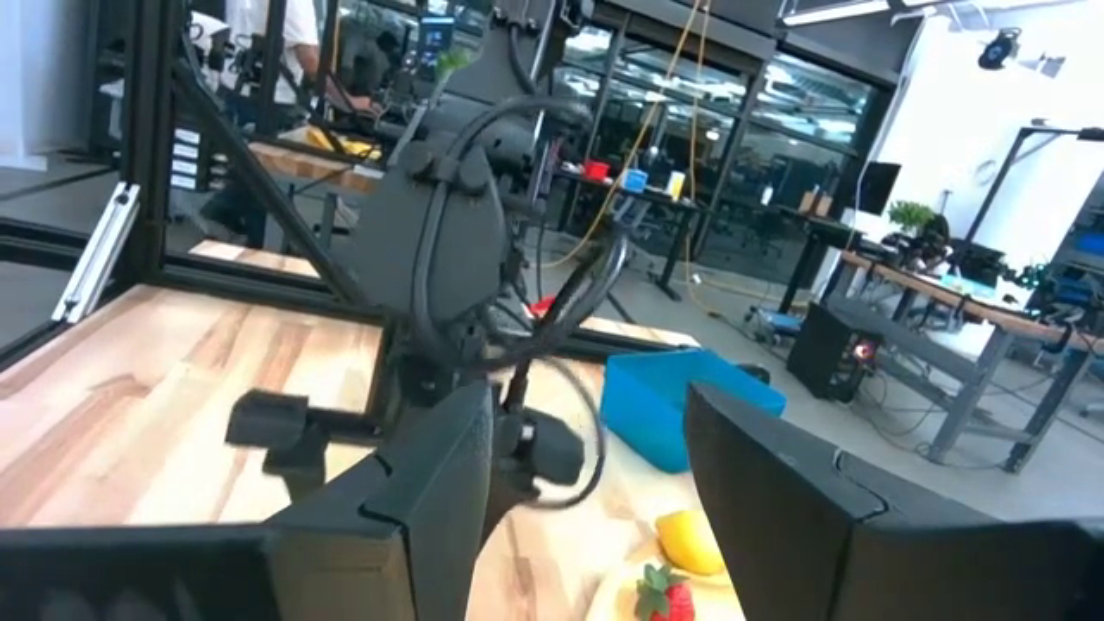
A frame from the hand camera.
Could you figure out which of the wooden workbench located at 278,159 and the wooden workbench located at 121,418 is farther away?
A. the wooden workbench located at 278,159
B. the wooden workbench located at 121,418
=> A. the wooden workbench located at 278,159
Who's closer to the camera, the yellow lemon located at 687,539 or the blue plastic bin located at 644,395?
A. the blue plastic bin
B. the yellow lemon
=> B. the yellow lemon
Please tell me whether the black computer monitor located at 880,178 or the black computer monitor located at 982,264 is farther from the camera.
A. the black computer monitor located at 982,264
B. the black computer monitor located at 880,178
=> B. the black computer monitor located at 880,178
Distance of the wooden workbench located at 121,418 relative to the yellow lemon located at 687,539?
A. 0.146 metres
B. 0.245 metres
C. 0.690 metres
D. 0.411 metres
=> D. 0.411 metres
